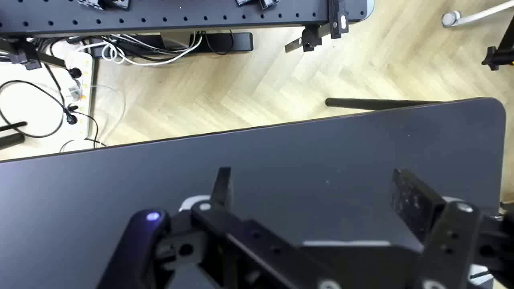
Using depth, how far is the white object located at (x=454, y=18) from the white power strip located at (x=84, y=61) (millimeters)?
around 1569 millimeters
